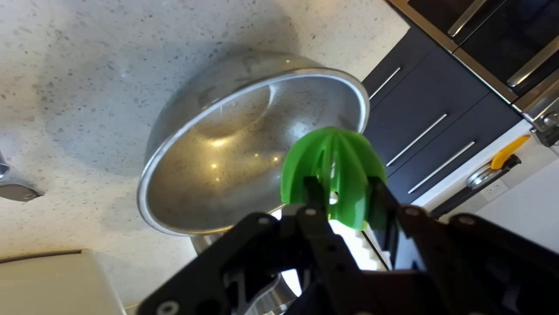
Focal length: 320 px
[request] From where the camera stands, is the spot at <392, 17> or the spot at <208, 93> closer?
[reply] The spot at <208, 93>
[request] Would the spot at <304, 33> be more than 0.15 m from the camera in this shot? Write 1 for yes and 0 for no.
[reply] 1
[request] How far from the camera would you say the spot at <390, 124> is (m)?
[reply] 1.452 m
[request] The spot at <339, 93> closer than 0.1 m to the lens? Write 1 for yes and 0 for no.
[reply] 0
